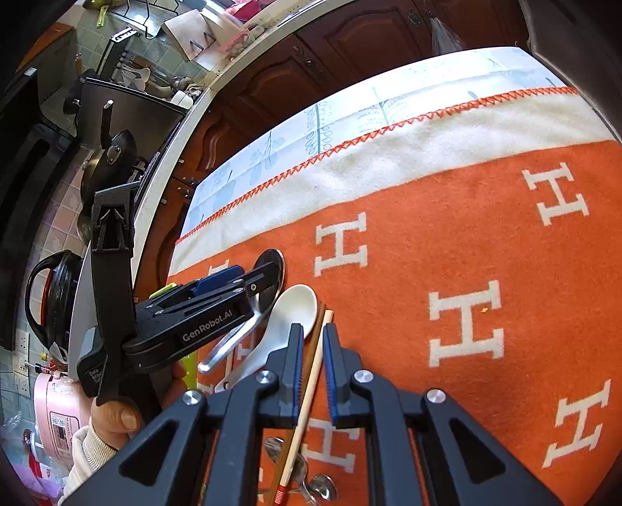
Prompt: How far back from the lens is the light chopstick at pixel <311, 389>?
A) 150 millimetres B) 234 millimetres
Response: A

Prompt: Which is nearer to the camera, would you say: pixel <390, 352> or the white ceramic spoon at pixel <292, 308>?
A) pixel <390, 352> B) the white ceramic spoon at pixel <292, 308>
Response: A

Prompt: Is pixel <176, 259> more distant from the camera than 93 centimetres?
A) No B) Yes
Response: A

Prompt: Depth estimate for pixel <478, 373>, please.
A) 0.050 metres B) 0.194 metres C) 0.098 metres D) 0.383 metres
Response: C

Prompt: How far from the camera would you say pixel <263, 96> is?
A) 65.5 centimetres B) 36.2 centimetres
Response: A

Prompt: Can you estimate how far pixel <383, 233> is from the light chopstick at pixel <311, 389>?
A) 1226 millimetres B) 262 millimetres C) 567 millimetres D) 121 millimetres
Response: D

